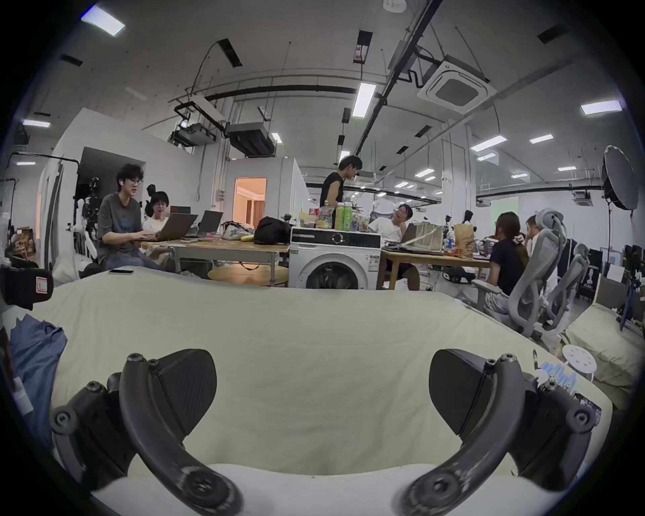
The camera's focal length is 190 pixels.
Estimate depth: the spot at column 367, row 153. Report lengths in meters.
Its depth is about 7.843 meters.

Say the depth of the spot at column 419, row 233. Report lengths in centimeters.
Close to 132.0 centimeters.

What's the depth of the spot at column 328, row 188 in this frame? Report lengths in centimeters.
Around 169.7 centimeters.

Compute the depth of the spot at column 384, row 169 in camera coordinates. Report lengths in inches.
318.2 inches.

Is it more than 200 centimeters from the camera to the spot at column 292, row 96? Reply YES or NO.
YES.

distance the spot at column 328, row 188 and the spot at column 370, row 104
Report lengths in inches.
Looks like 111.1 inches.

